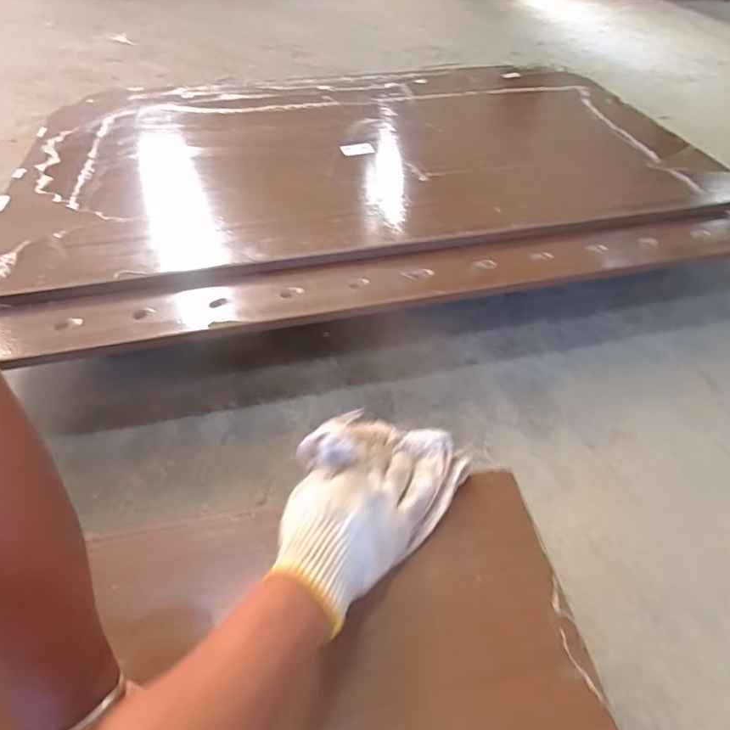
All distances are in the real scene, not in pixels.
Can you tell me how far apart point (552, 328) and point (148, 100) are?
1.022 metres

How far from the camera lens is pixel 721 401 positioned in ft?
2.384

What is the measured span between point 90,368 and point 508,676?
704 millimetres

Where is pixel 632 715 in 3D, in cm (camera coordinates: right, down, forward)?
(26.1, 33.8, 48.7)

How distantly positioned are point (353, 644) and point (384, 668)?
0.098ft

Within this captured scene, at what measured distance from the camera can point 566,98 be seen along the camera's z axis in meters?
1.130

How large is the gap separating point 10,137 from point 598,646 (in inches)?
66.93

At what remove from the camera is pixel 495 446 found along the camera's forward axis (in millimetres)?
687

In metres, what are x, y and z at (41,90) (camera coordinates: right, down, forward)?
(-0.992, -0.848, 1.475)

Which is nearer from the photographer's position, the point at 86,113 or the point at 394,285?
the point at 394,285

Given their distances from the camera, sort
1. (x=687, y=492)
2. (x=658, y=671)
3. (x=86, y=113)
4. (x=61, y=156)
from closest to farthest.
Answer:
(x=658, y=671)
(x=687, y=492)
(x=61, y=156)
(x=86, y=113)

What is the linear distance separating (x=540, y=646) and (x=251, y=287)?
55.0 centimetres

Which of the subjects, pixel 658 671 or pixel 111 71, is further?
pixel 111 71

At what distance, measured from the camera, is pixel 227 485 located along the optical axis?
0.657 m

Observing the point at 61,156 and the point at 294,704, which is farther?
the point at 61,156

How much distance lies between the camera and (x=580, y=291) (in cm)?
88.6

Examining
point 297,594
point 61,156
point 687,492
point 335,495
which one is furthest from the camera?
point 61,156

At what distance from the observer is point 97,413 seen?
0.734 meters

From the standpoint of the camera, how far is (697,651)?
52.4 cm

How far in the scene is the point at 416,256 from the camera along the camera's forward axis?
74.6 centimetres

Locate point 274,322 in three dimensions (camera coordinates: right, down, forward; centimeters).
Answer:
(-12.5, -6.2, 68.2)

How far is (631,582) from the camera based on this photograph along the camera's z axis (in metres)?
0.566

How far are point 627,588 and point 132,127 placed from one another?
3.853 ft
